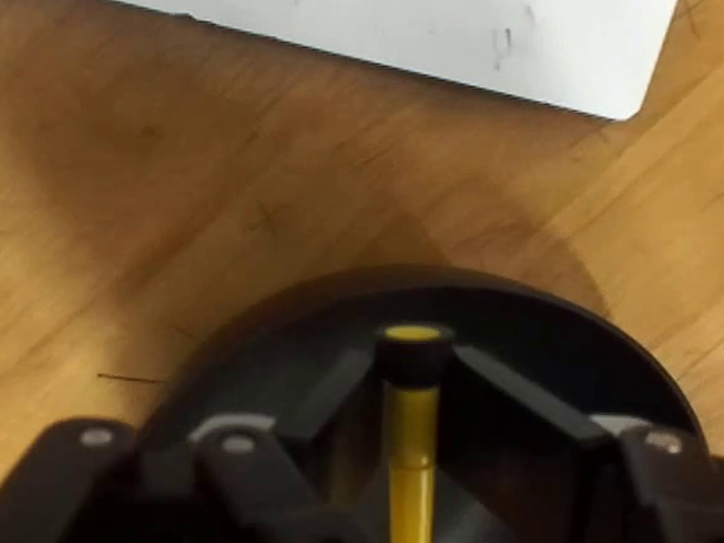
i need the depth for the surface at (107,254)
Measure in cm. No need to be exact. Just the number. 29
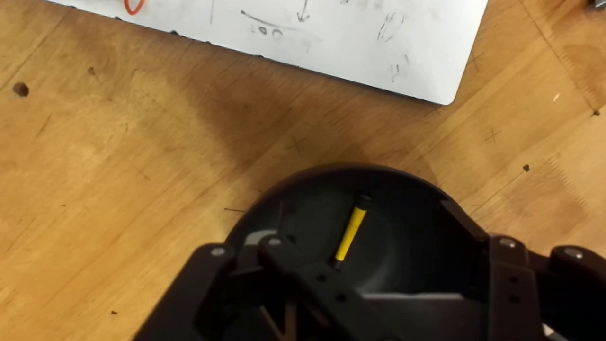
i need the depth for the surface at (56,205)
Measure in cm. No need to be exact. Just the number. 26
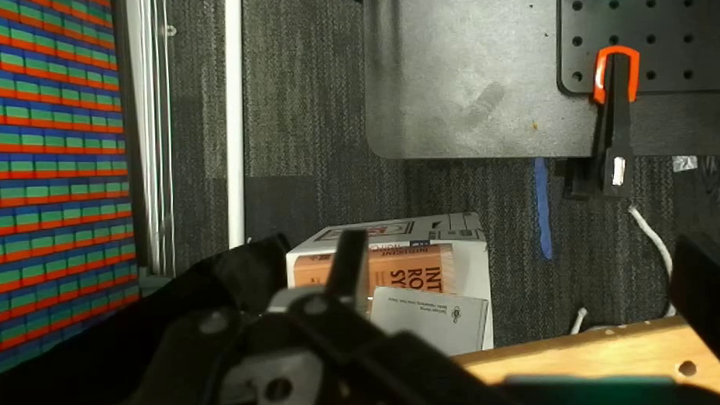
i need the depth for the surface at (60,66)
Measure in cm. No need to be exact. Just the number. 111
